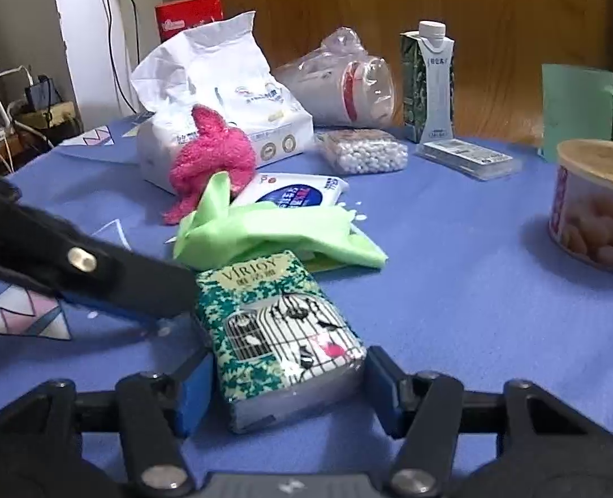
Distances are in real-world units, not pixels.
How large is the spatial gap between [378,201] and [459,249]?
8.0 cm

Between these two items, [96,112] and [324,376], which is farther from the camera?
[96,112]

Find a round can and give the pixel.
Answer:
(610, 210)

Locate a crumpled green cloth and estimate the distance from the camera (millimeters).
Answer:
(276, 233), 195 millimeters

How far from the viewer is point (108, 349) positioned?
18.6 centimetres

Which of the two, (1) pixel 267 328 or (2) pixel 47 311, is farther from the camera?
(2) pixel 47 311

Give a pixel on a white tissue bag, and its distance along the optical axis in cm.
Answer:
[220, 91], 35.8 cm

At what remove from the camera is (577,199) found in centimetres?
20.0

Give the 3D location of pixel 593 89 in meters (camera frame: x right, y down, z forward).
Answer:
(0.269, -0.149, 0.303)

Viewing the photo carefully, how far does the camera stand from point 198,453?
134 mm

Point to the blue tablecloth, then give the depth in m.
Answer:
(469,301), 0.191 m

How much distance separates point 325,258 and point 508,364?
107 millimetres

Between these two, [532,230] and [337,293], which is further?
[532,230]

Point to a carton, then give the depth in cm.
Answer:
(429, 86), 39.5 cm

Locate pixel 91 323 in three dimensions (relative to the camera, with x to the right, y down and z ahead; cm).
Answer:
(-11.6, 4.0, 20.4)

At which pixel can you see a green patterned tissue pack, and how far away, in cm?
(282,334), 13.3 cm

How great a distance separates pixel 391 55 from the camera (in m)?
0.506

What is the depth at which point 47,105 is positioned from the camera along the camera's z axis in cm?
63.5

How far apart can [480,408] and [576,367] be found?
0.303 ft

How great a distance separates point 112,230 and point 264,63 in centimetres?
22.4

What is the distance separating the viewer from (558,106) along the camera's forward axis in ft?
1.108

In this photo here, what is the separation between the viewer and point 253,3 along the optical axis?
57.4 centimetres

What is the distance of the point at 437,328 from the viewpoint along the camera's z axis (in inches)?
7.02
